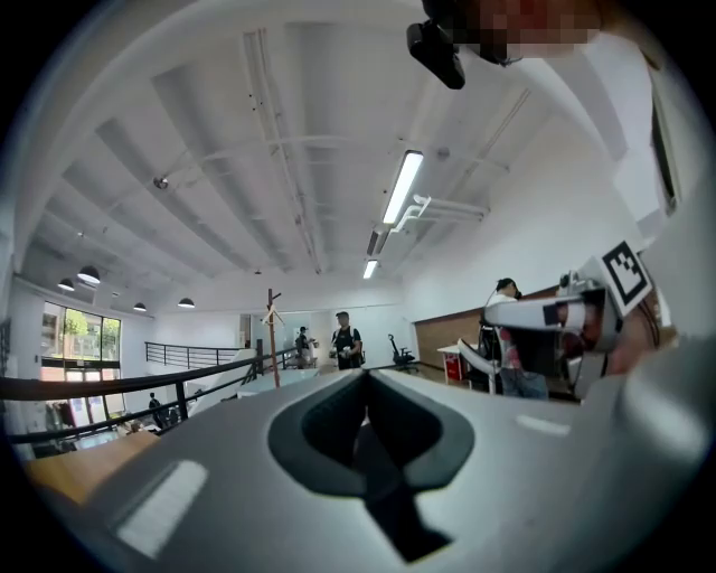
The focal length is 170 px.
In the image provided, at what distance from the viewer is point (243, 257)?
14.808 feet

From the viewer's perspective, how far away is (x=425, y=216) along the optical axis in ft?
7.703

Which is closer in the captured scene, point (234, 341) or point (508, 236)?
point (508, 236)

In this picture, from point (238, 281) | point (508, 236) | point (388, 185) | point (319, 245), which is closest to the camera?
point (508, 236)

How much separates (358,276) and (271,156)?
182.44 inches

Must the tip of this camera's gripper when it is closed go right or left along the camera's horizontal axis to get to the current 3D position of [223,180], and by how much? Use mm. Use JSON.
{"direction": "left", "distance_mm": 2206}

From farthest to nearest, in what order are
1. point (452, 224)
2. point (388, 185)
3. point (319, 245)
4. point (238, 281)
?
point (238, 281), point (319, 245), point (452, 224), point (388, 185)

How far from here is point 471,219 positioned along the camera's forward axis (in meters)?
2.405

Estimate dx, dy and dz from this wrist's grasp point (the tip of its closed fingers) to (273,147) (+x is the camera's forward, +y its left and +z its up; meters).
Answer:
(1.487, 1.098, 1.778)

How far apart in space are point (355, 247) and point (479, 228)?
9.601 ft

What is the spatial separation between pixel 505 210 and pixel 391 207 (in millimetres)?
1713

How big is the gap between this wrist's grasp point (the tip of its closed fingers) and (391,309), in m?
5.914

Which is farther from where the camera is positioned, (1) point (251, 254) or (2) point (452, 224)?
(1) point (251, 254)

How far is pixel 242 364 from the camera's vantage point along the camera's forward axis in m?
1.866

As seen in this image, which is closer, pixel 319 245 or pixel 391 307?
pixel 319 245

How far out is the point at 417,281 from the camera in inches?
200.56

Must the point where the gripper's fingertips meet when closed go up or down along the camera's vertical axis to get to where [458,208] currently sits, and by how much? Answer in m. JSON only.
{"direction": "up", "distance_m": 1.243}

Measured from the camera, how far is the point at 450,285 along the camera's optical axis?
3.569 metres

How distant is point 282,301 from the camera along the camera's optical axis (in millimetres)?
5529

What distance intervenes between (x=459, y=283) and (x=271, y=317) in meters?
3.419

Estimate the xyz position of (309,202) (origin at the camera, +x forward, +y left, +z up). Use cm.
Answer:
(266.8, 90.7, 146.4)

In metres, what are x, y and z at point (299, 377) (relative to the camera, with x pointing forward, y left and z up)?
(2.066, 0.852, -1.231)

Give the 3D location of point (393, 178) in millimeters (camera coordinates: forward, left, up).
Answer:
(2296, -470, 1648)

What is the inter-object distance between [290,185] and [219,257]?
12.534ft

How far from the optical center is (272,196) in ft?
8.357

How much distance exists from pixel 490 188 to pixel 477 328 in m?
2.526

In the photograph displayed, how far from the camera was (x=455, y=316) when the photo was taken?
3.589m
